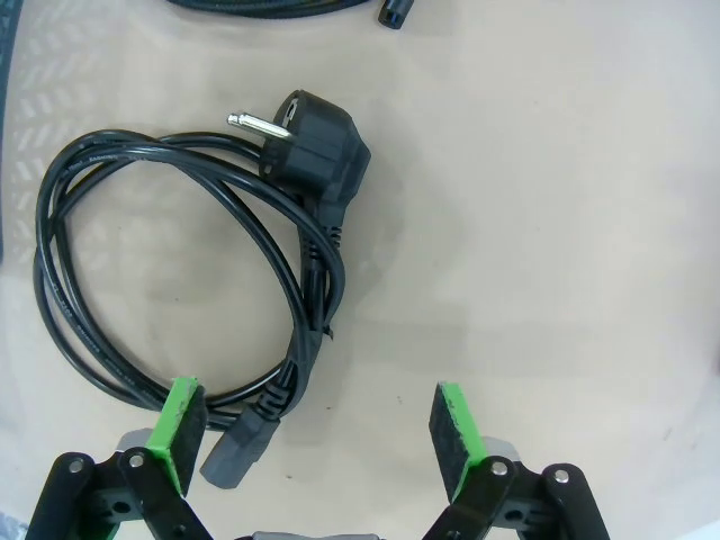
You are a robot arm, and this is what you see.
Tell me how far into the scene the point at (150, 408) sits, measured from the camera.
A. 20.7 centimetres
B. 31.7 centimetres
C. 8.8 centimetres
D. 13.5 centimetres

A

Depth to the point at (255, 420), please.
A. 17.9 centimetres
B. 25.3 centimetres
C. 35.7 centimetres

A

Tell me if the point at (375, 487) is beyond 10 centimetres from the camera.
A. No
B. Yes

B

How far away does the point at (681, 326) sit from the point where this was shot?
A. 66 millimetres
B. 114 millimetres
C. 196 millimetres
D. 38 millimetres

C

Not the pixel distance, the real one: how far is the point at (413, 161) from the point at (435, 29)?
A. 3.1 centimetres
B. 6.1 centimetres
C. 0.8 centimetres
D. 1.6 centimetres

B

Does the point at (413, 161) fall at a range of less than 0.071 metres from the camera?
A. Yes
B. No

B

